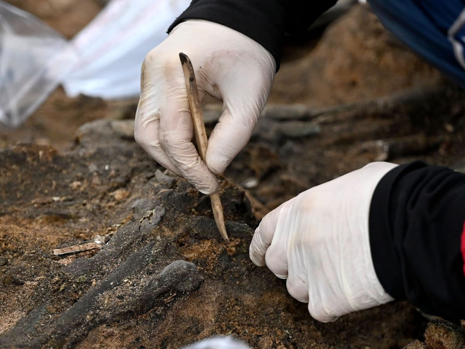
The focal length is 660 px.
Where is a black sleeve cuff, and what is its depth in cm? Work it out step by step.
Location: (426, 239)
Endpoints: (410, 163), (442, 317)
Apparent size = √((442 - 410)² + (317 - 163)²) = 157 px
Actual size ≈ 8.8 cm
Distance from the camera = focal length · actual size / apparent size = 660 · 8.8 / 157 = 37.0 cm
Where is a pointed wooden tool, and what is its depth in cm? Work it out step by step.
Location: (201, 135)
Endpoints: (181, 52), (225, 240)
Apparent size = √((225 - 181)² + (240 - 52)²) = 193 px
Actual size ≈ 12.9 cm
Distance from the camera = focal length · actual size / apparent size = 660 · 12.9 / 193 = 44.1 cm
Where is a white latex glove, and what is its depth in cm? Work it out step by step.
Location: (214, 77)
Endpoints: (174, 171), (229, 29)
Apparent size = √((229 - 174)² + (171 - 29)²) = 152 px
Actual size ≈ 10.8 cm
Distance from the camera = focal length · actual size / apparent size = 660 · 10.8 / 152 = 46.9 cm
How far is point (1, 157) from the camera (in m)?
0.537
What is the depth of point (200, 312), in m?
0.427
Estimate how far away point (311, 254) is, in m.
0.413
